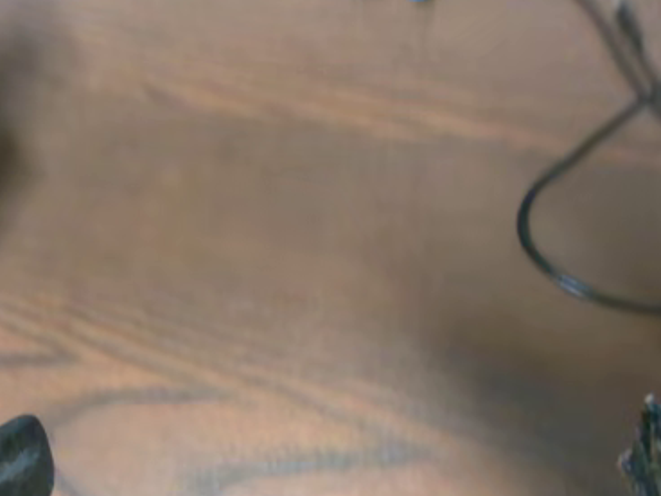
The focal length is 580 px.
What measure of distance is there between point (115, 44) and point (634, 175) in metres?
0.362

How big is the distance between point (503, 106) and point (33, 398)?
318 mm

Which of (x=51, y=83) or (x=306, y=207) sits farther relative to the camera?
(x=51, y=83)

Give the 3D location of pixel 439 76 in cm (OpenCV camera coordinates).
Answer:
(6.9, -10.9, 37.4)

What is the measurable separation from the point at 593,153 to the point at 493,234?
0.078 meters

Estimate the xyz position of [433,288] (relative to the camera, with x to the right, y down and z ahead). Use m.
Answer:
(0.055, 0.022, 0.308)

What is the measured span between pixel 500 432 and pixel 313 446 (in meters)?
0.089

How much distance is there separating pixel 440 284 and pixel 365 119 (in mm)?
121

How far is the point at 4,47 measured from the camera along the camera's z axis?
0.451 m

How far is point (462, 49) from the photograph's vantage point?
382 mm

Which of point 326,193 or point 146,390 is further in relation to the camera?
point 326,193

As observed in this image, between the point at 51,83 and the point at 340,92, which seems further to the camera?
the point at 51,83

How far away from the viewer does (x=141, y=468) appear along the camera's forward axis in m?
0.286

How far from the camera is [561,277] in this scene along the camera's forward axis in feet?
0.981

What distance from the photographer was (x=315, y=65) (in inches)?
15.51

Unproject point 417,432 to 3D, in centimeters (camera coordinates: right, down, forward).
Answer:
(4.1, 8.8, 27.5)

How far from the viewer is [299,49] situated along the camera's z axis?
0.403 meters

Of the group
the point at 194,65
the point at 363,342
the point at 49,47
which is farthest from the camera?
the point at 49,47

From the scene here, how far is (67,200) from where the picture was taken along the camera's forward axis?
37.2cm

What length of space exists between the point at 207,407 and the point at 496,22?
30.2 centimetres

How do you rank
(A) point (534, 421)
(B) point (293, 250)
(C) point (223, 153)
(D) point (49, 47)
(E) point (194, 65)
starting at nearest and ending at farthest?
(A) point (534, 421) < (B) point (293, 250) < (C) point (223, 153) < (E) point (194, 65) < (D) point (49, 47)

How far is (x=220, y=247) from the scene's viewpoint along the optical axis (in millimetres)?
339

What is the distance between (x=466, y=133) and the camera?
35.1cm
